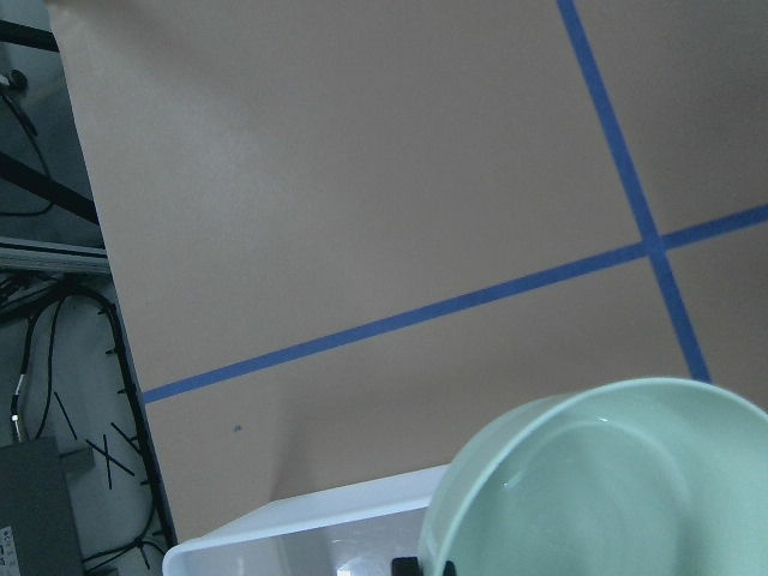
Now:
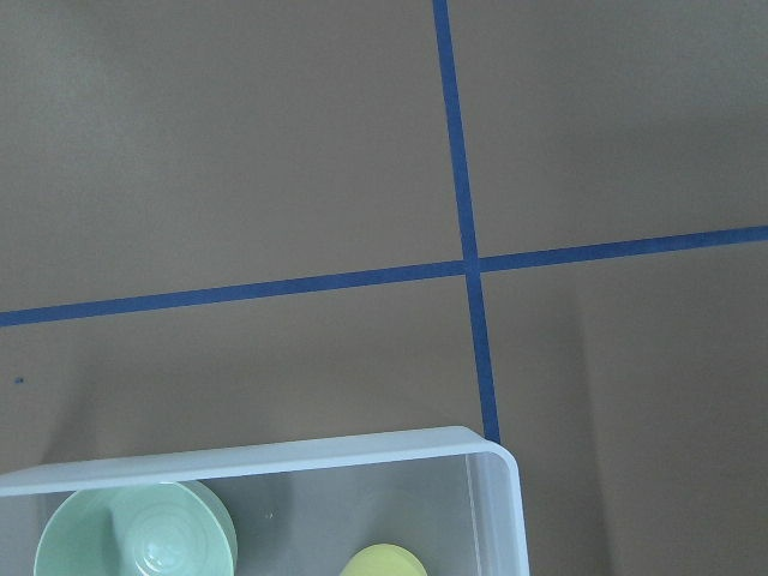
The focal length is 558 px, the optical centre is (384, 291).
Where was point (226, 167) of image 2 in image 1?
[379, 200]
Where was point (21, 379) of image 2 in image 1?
[239, 427]
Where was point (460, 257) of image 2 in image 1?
[638, 239]
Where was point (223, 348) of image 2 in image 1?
[411, 372]
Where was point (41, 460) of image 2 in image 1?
[269, 497]
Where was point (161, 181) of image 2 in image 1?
[323, 226]
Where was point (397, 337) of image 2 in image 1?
[585, 335]
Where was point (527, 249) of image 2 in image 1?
[714, 215]
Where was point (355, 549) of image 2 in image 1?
hidden
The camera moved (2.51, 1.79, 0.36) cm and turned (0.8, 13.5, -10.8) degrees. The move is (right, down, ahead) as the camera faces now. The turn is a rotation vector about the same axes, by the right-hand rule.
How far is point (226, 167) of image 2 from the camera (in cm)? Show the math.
Match in image 1: (379, 200)
Lens distortion: small
With the camera's turn undone = (379, 200) rotated by (-0.8, -13.5, 10.8) degrees = (263, 194)
Parallax in x = 263 - 226 = 37 px
Pixels from centre = 263 - 384 = -121 px
Depth = (focal length * move right - pixels from centre * move ahead) / parallax = (558 * 2.51 - (-121) * 0.36) / 37 = (1400.58 - (-43.56)) / 37 = 1444.14 / 37 = 39.0 cm
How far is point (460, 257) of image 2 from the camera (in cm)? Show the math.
Match in image 1: (638, 239)
Lens distortion: small
With the camera's turn undone = (638, 239) rotated by (-0.8, -13.5, 10.8) degrees = (497, 283)
Parallax in x = 497 - 460 = 37 px
Pixels from centre = 497 - 384 = 113 px
Depth = (focal length * move right - pixels from centre * move ahead) / parallax = (558 * 2.51 - 113 * 0.36) / 37 = (1400.58 - 40.68) / 37 = 1359.9 / 37 = 36.8 cm
